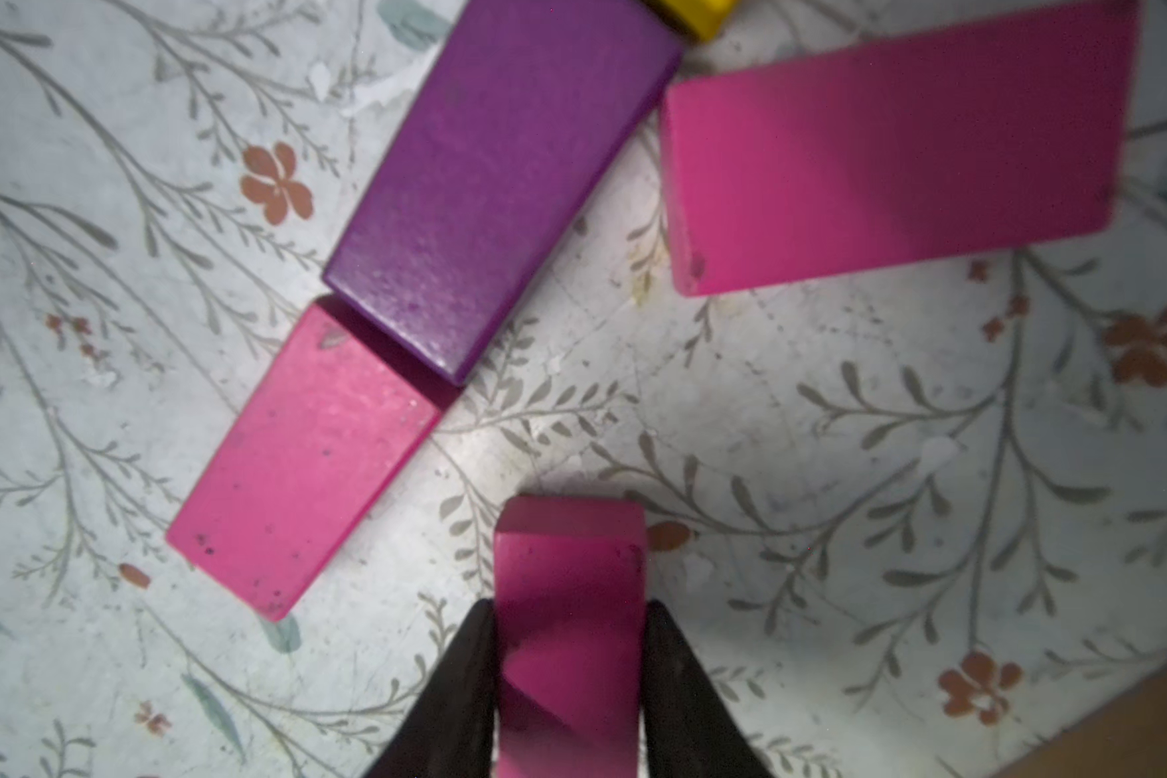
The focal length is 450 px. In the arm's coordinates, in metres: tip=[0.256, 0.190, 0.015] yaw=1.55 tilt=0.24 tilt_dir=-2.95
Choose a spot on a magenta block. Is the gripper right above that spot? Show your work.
Magenta block: at (569, 553)
Going straight down, the gripper lands at: (576, 626)
Gap right in the image ≈ 0.000 m
Gap up in the image ≈ 0.024 m
Image right, in the arm's axes = (cos(yaw), sin(yaw)) = (cos(1.55), sin(1.55)) = (0.021, 1.000)
Image up, in the arm's axes = (-sin(yaw), cos(yaw)) = (-1.000, 0.021)
Move = gap right * image right + gap up * image up = 0.000 * (0.021, 1.000) + 0.024 * (-1.000, 0.021) = (-0.024, 0.001) m
New position = tip + move = (0.256, 0.190) + (-0.024, 0.001) = (0.232, 0.191) m
Length of the move = sqrt((-0.024)^2 + 0.001^2) = 0.024 m
Lined up (within 0.02 m)? 0.024 >= 0.02, so no
